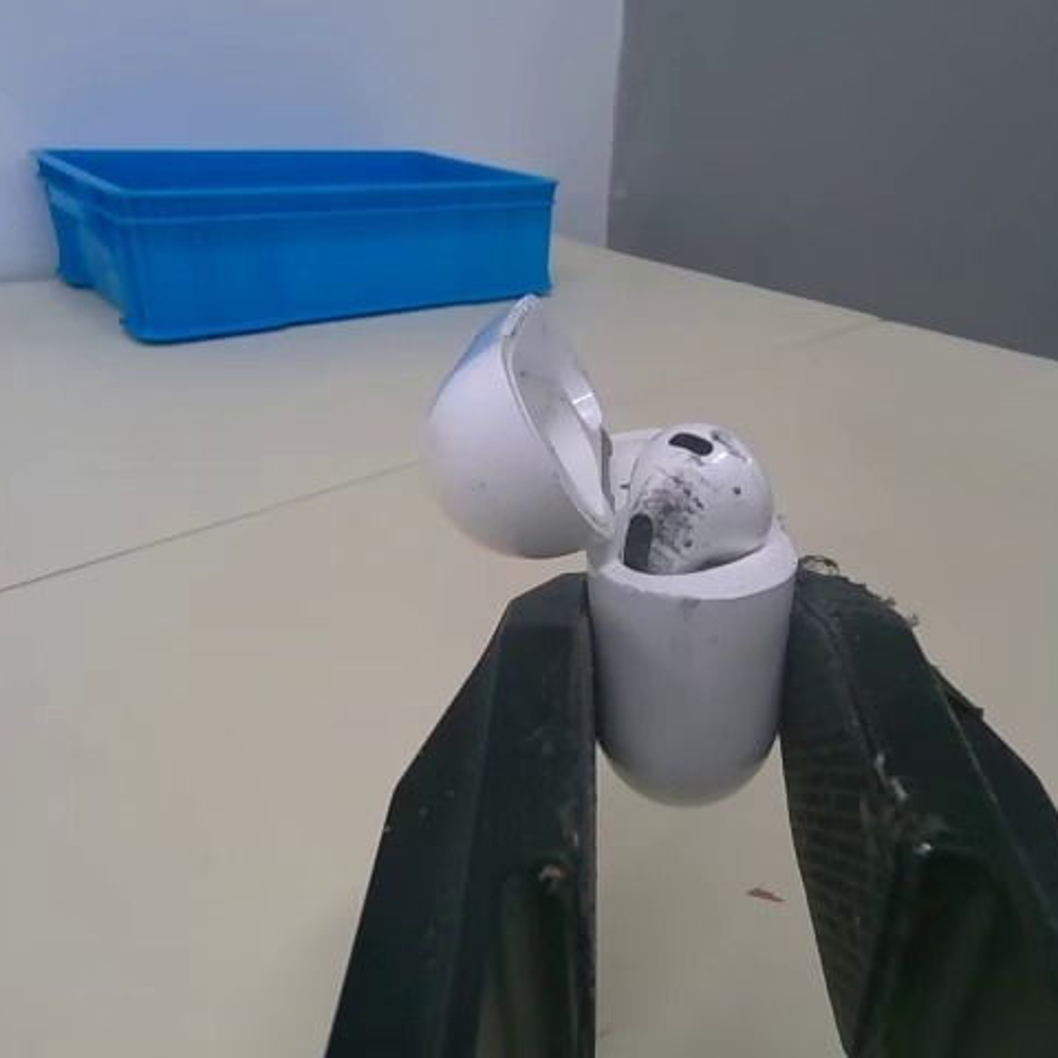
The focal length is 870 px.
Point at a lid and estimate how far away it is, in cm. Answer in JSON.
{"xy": [516, 441], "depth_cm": 7.4}
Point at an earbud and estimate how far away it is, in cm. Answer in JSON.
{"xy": [697, 512], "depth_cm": 7.8}
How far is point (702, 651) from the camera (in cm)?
7.7
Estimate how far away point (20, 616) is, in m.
0.261
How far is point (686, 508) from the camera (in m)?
0.078
